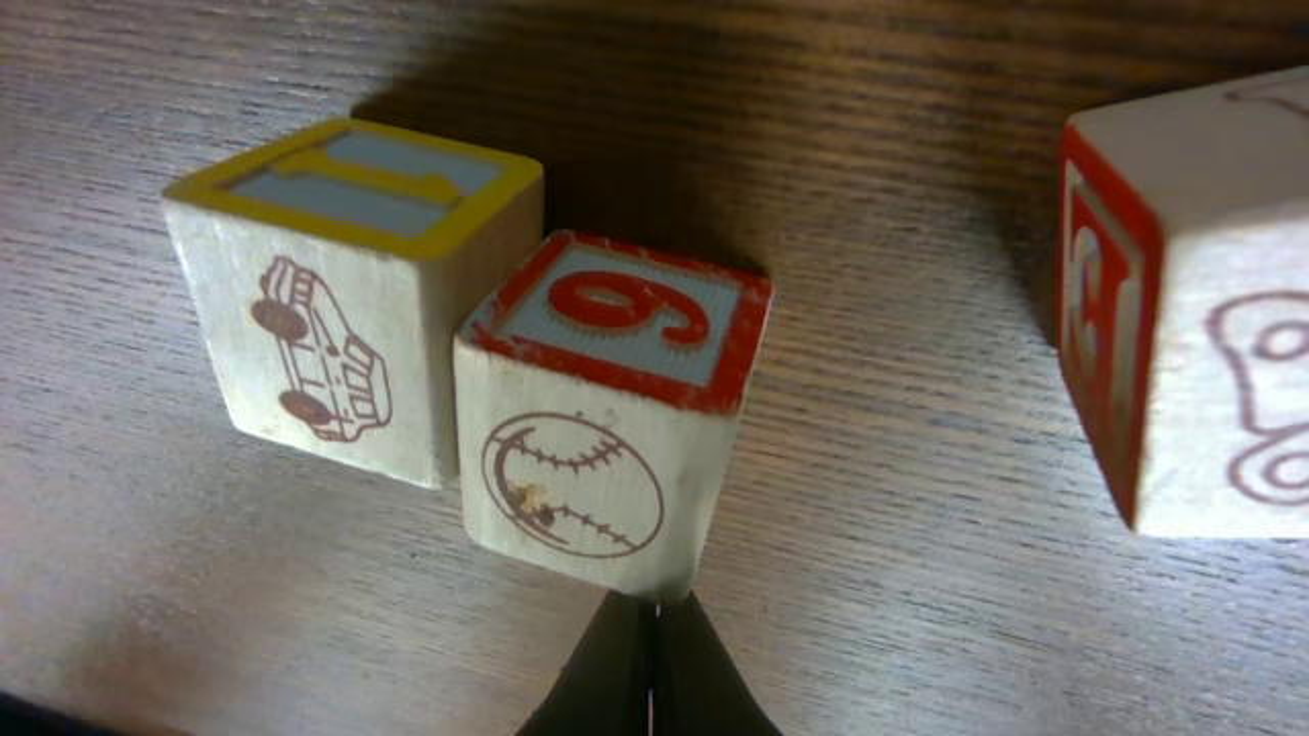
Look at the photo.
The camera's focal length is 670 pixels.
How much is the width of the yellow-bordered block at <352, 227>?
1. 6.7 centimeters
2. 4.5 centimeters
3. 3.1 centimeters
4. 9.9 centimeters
3
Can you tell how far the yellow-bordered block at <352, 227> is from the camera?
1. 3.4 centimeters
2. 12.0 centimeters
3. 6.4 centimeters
3
